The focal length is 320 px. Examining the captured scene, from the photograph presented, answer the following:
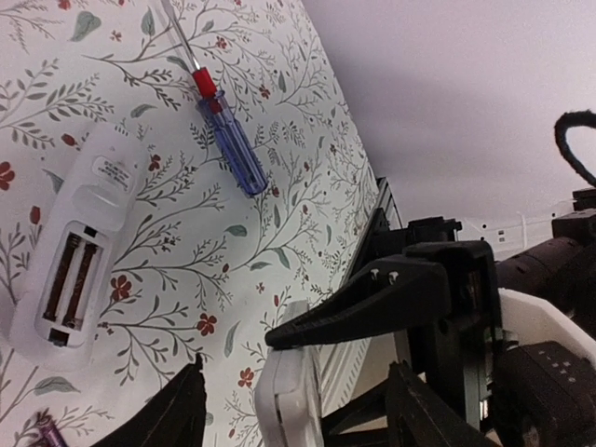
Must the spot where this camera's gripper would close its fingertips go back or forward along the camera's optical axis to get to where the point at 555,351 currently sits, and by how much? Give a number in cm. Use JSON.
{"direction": "back", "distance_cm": 2.6}

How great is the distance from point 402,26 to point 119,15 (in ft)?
1.615

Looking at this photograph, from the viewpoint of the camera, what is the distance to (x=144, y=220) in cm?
19.2

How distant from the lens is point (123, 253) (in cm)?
17.4

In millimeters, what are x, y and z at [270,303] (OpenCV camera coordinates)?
(-23, 77, 284)

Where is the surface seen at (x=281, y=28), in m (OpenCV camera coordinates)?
(-0.019, -0.272, 0.398)

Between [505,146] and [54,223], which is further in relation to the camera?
[505,146]

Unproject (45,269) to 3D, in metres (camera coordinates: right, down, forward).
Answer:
(-0.120, 0.024, 0.119)

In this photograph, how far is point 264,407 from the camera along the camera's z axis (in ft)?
0.299

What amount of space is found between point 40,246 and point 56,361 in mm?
57

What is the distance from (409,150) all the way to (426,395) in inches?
24.66

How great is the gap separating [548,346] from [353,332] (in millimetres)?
74

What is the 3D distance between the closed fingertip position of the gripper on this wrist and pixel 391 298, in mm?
49

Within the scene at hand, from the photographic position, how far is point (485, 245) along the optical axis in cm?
11.9

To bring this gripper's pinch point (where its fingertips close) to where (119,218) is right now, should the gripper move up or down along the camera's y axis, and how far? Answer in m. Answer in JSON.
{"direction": "up", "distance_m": 0.052}

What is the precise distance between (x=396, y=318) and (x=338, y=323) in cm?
2.3

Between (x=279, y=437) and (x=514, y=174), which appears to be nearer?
(x=279, y=437)

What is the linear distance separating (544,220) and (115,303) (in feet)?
1.611

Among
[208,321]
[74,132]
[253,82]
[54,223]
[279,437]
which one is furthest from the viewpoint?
[253,82]

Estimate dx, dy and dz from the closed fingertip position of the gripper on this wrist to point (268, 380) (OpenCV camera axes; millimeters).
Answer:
(-9, 3, 4)

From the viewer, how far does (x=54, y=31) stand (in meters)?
0.139

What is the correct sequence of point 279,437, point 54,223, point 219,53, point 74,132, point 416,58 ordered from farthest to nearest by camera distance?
point 416,58
point 219,53
point 74,132
point 54,223
point 279,437

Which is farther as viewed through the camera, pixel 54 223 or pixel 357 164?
pixel 357 164

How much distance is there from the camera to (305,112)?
0.412 meters

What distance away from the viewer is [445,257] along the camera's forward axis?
0.432ft

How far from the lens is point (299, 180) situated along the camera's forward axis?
36.6 cm

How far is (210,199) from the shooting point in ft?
0.804
